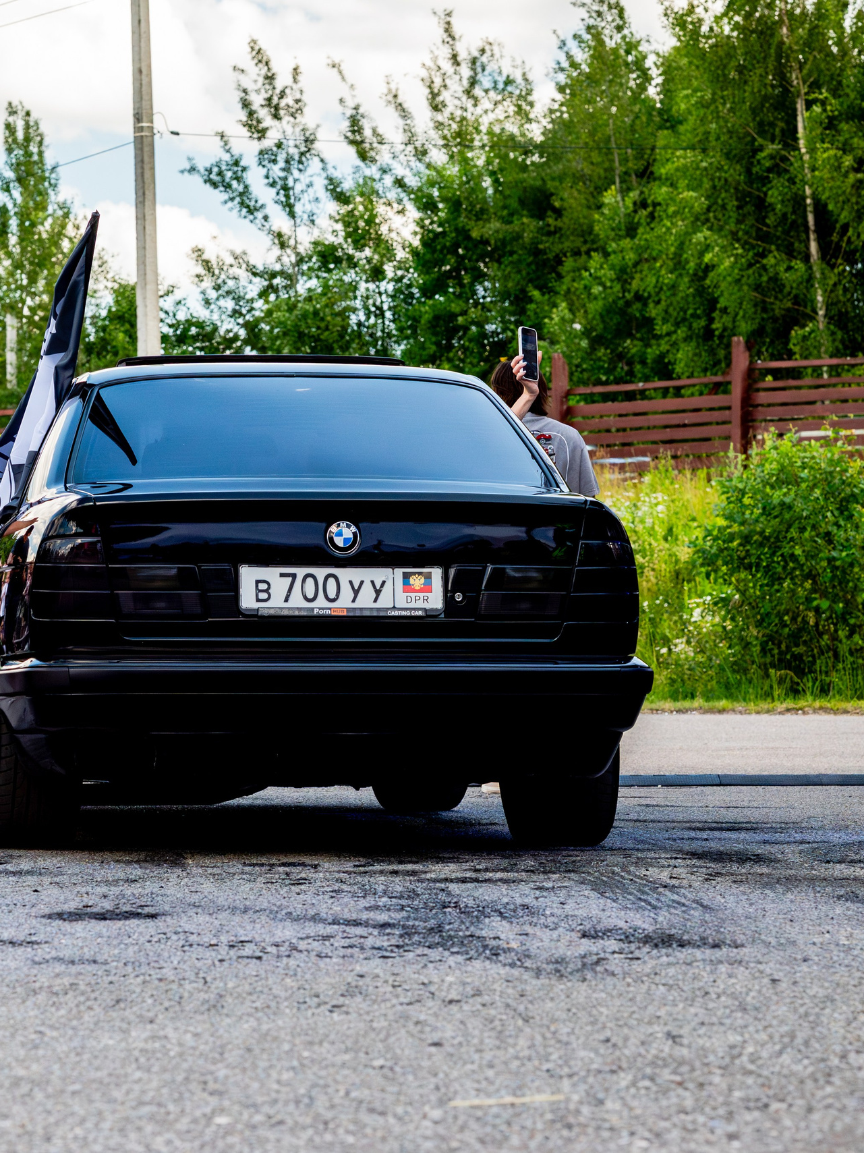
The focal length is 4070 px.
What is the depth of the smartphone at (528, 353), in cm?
1235.0
